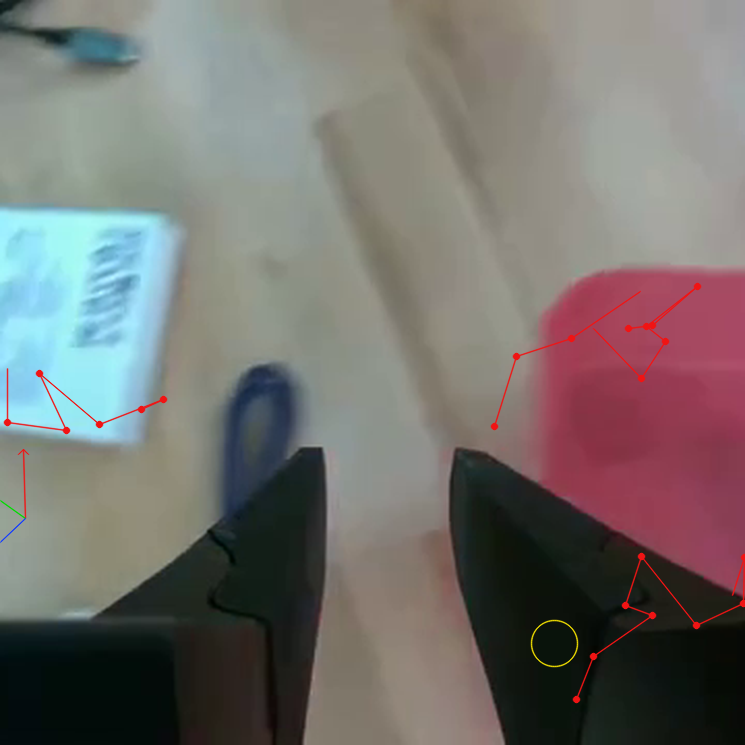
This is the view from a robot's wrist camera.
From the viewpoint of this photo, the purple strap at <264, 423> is 23.5 centimetres away.
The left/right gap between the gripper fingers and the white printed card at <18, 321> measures 12.6 centimetres left.
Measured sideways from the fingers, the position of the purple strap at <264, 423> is 3.6 centimetres left.
